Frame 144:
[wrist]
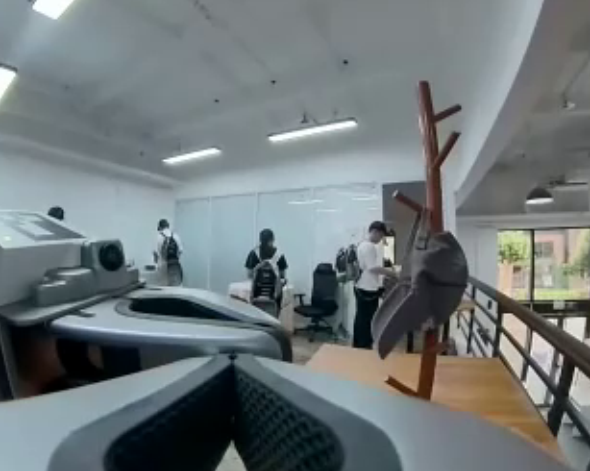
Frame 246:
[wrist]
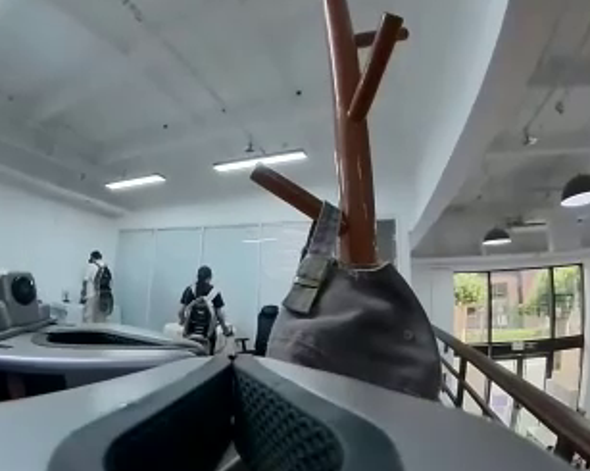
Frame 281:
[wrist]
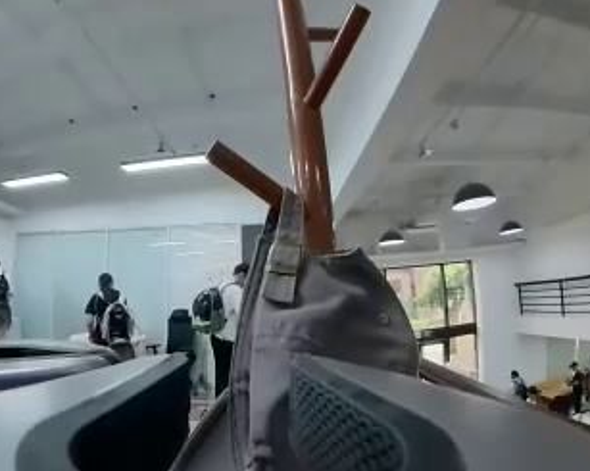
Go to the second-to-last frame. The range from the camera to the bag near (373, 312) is 0.18 meters.
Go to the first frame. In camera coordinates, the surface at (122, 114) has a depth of 4.24 meters.
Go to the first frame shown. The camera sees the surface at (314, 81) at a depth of 3.86 meters.
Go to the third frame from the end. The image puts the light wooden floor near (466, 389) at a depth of 1.14 meters.
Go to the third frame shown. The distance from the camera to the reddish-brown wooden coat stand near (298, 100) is 0.25 meters.
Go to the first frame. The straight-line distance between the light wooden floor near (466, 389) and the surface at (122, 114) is 5.60 meters.
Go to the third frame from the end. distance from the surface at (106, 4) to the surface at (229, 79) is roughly 1.97 meters
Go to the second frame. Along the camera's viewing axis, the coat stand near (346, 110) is 0.26 meters out.
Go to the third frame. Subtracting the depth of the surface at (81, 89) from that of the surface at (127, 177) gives 1.60 meters.
